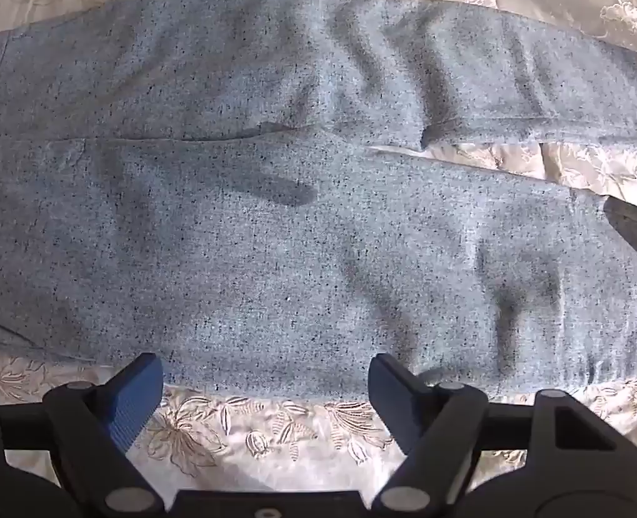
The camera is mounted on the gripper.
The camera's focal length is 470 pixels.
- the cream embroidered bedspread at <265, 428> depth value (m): 0.293
